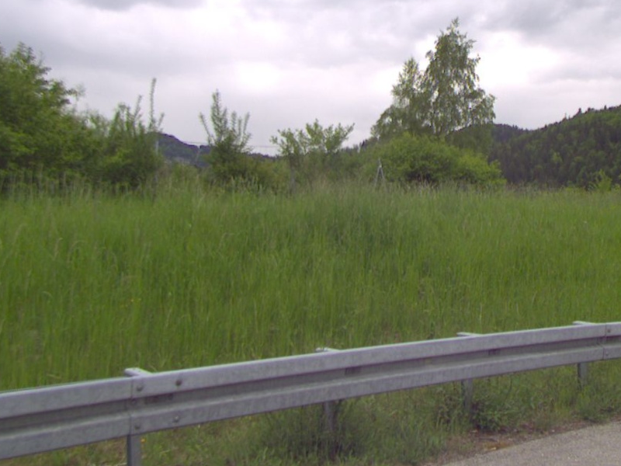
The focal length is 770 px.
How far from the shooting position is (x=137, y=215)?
405 inches

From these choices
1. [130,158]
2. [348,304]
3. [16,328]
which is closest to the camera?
[16,328]

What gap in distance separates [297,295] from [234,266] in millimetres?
777

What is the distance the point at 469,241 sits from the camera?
10.6 meters

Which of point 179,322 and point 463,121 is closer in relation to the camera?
point 179,322

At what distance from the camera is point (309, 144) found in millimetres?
18474

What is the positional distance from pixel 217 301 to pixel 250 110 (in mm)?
9926

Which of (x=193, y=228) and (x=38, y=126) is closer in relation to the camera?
(x=193, y=228)

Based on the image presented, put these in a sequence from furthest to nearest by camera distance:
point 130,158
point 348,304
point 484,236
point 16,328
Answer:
1. point 130,158
2. point 484,236
3. point 348,304
4. point 16,328

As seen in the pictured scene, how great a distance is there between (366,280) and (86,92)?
10869 mm

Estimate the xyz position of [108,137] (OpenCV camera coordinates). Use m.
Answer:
(-3.98, -1.81, 15.66)

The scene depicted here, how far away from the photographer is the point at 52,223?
28.1 feet

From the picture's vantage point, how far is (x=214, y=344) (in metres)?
7.20

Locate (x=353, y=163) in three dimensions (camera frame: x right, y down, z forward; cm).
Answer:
(112, -169, 1954)

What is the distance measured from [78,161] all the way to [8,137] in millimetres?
2381

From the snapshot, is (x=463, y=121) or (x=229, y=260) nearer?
(x=229, y=260)

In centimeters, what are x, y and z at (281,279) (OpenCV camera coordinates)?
(-31, 50, 867)

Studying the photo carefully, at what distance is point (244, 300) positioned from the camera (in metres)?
7.20

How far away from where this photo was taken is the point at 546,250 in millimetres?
10690

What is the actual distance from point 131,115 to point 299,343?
28.0 feet

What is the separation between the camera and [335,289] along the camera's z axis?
8265mm

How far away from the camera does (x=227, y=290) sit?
327 inches

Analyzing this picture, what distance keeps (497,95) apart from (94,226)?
3968cm
